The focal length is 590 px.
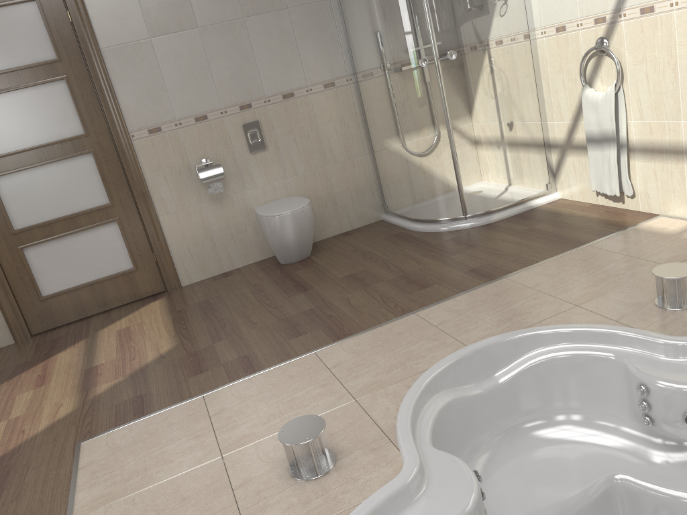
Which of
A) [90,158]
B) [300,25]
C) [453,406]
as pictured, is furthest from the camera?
[300,25]

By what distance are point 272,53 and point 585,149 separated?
2.07m

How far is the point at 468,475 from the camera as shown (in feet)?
5.60

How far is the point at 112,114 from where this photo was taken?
367cm

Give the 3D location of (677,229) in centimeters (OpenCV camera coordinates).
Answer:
(165, -14, 293)

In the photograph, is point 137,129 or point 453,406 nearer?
point 453,406

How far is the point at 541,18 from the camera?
3.52 metres

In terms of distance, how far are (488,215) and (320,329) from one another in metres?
1.53

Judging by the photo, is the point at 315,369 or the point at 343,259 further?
the point at 343,259

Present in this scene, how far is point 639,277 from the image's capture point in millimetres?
2532

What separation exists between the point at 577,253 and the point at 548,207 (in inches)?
35.0

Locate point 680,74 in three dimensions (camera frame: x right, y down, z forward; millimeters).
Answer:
(1582, -858, 2792)

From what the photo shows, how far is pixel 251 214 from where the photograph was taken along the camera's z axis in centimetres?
411

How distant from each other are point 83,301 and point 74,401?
129 cm

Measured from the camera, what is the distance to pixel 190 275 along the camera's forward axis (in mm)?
4051

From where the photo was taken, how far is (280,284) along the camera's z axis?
359 cm

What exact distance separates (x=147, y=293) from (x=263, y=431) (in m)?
2.19

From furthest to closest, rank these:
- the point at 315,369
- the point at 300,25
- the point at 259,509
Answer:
the point at 300,25 → the point at 315,369 → the point at 259,509

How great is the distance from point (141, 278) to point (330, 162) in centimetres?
152

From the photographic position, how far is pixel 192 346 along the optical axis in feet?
9.84

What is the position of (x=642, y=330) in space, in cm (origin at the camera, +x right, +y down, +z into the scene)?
(105, 26, 209)

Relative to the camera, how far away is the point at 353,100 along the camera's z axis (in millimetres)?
4196

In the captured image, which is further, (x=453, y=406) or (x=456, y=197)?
(x=456, y=197)
